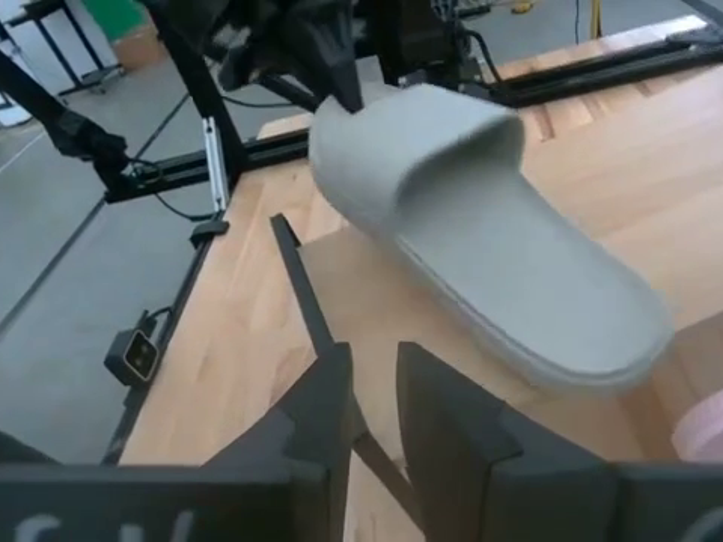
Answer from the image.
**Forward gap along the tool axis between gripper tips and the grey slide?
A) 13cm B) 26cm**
A) 13cm

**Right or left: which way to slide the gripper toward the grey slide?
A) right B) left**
A) right

